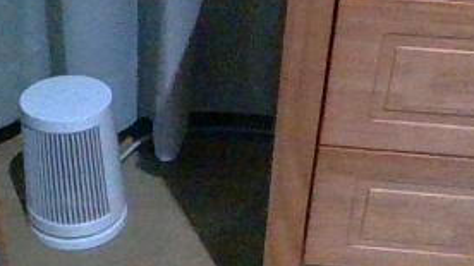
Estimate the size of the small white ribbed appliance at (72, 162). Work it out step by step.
Real size ≈ 22.1 cm
Opposite edges: (67, 75), (78, 250)
Size in pixels = √((78 - 67)² + (250 - 75)²) = 175 px
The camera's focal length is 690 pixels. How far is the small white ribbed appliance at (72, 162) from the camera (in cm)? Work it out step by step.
Distance = focal length · real size / size in pixels = 690 · 22.1 / 175 = 87.1 cm
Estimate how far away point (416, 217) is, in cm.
64.0
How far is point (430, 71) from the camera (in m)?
0.560
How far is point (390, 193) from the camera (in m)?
0.629
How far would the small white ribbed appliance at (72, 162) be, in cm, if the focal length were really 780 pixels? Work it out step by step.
Distance = focal length · real size / size in pixels = 780 · 22.1 / 175 = 98.5 cm
